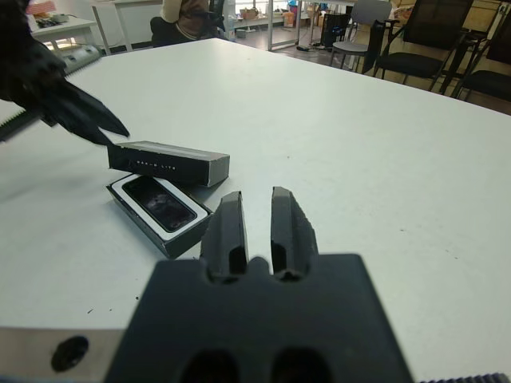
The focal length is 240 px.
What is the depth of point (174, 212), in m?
0.205
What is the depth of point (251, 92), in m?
0.465
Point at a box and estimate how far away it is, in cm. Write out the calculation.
Pixel: (181, 165)
Edges: (108, 152), (227, 172)
Size in the image = sqrt((227 - 108)**2 + (172 - 152)**2) = 121 px
True size ~ 12.1 cm
Depth = focal length * true size / size in the image = 240 * 12.1 / 121 = 24.0 cm
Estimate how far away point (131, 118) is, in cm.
38.5
